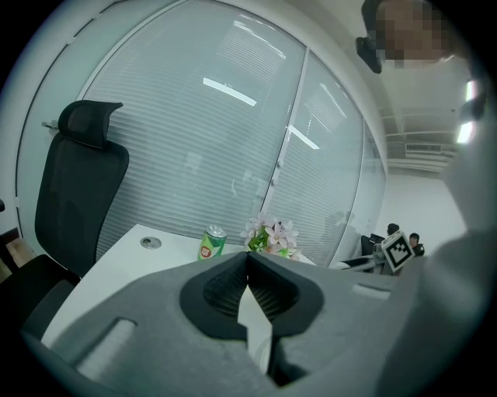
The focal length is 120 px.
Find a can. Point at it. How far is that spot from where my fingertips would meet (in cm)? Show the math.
Where the fingertips would meet: pixel (257, 251), depth: about 11.0 cm
Can: pixel (214, 236), depth: about 29.1 cm
Forward = object depth - fingertip depth = 29.1 - 11.0 = 18.1 cm
Right of the fingertips: about -9.8 cm
Down from the fingertips: about 4.8 cm
Total distance = sqrt(forward^2 + right^2 + down^2) = sqrt(18.1^2 + (-9.8)^2 + 4.8^2) = 21.1 cm
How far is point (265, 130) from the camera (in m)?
0.519
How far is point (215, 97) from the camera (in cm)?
40.7
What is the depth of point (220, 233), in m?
0.303
